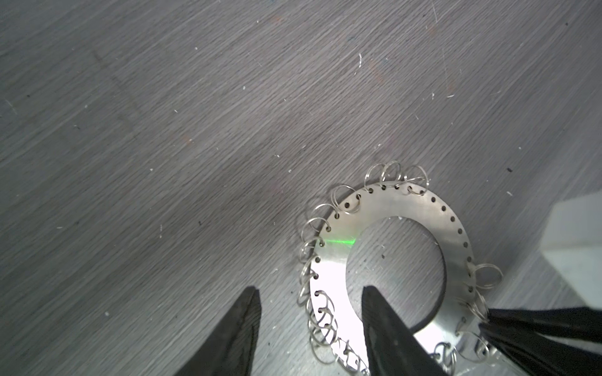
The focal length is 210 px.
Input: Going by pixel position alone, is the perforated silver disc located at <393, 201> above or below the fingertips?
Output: Above
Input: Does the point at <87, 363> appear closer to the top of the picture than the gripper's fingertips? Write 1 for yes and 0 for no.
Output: 0
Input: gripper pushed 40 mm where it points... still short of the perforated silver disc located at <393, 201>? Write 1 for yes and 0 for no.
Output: 1
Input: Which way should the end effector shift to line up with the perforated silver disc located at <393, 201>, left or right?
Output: Right
